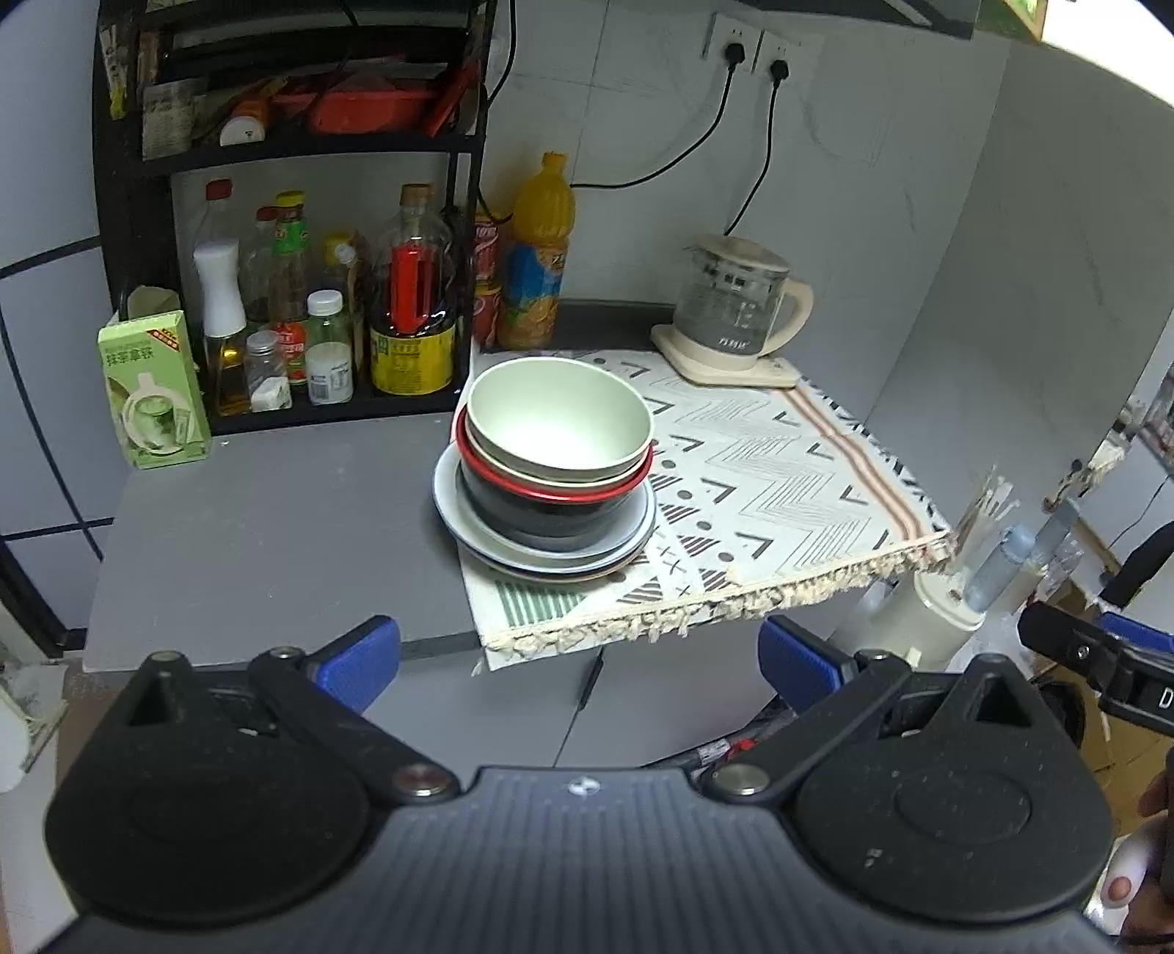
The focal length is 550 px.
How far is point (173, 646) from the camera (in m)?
0.347
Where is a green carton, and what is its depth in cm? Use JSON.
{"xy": [152, 389], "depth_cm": 42.5}
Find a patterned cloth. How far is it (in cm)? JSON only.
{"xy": [780, 498], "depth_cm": 63.0}
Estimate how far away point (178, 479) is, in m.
0.477
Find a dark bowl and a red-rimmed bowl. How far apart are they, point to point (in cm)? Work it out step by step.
Dark bowl: at (560, 528), depth ~ 43.9 cm
Red-rimmed bowl: at (503, 481), depth ~ 41.0 cm
Gap in the image plane ~ 5.5 cm
Depth gap = 43.9 - 41.0 = 2.9 cm
Straight-line distance = sqrt(gap in the image plane**2 + depth gap**2) = sqrt(5.5**2 + 2.9**2) = 6.2 cm
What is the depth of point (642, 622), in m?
0.492
